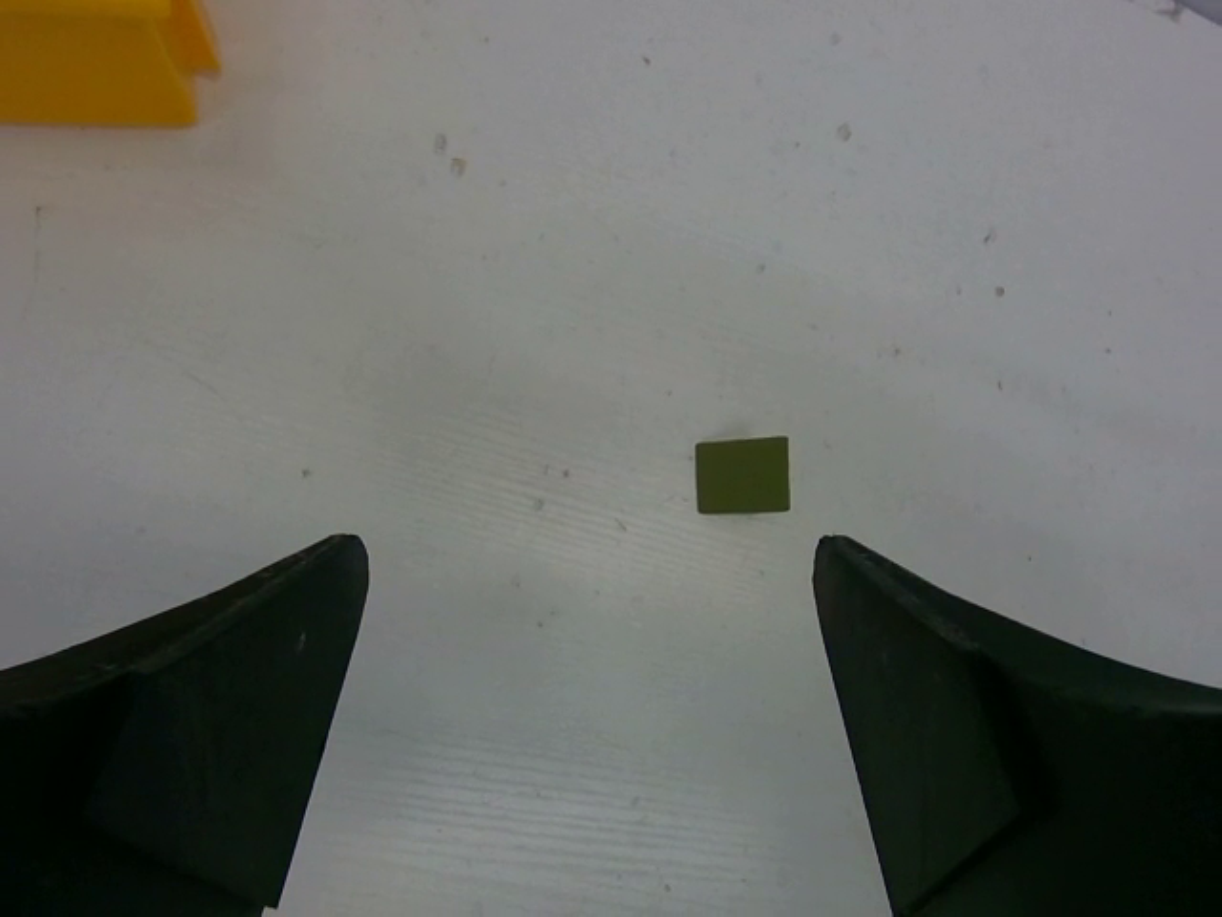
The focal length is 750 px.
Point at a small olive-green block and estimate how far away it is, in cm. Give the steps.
Position in the image: (739, 472)
Opposite edges: (698, 478), (787, 474)
Size in the image = √((787 − 698)² + (478 − 474)²) = 89 px
True size ≈ 3.6 cm
Depth = focal length × true size ÷ size in the image = 750 × 3.6 ÷ 89 = 30.3 cm
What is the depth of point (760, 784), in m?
0.300
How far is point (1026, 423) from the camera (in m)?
0.356
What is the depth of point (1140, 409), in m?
0.378
